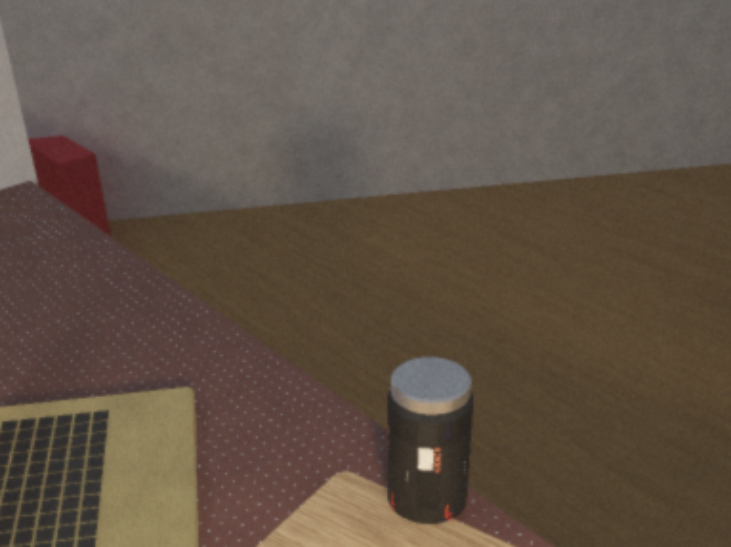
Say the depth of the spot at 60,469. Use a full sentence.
Along the camera's viewing axis, the spot at 60,469 is 84 cm out.
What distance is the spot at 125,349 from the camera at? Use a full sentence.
The distance between the lens and the spot at 125,349 is 106 cm.
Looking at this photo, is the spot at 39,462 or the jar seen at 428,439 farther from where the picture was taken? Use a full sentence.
When the spot at 39,462 and the jar seen at 428,439 are compared by camera distance, the farther is the spot at 39,462.
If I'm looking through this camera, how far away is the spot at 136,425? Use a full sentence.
The depth of the spot at 136,425 is 91 cm.
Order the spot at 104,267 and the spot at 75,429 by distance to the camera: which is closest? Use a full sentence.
Of the two, the spot at 104,267 and the spot at 75,429, the one nearest the camera is the spot at 75,429.
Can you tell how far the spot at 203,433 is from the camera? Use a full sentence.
The spot at 203,433 lies at roughly 91 cm from the camera.
